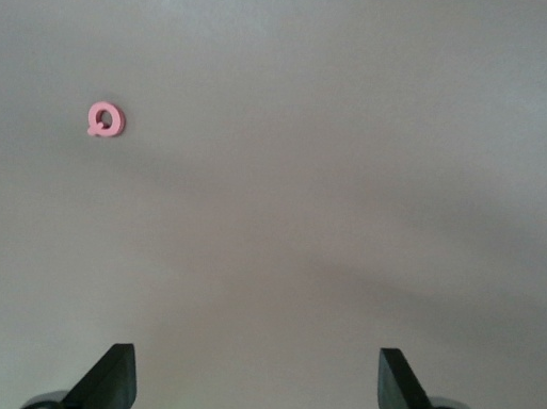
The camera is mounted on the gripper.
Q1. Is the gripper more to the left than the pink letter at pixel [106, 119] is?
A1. No

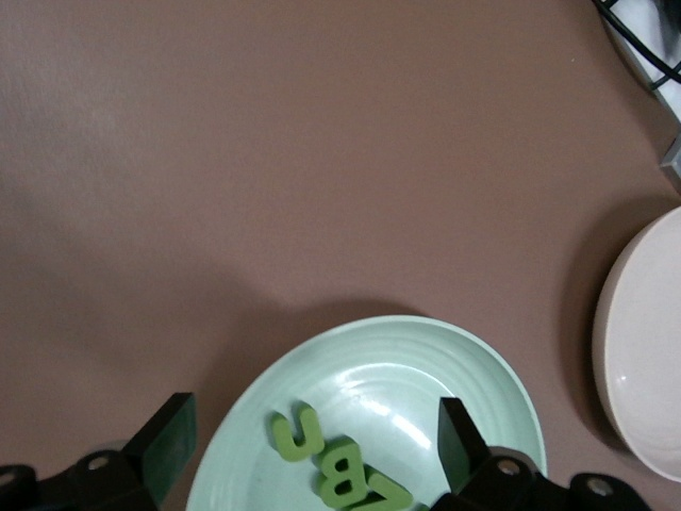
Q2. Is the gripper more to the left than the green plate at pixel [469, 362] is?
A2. Yes

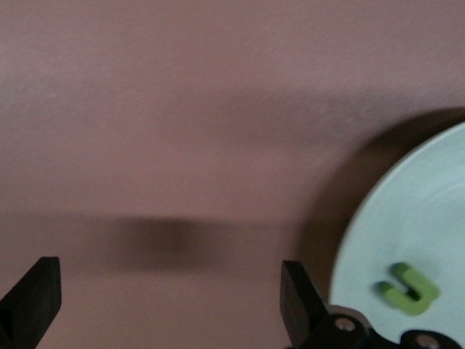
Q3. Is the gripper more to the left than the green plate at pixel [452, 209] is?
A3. Yes

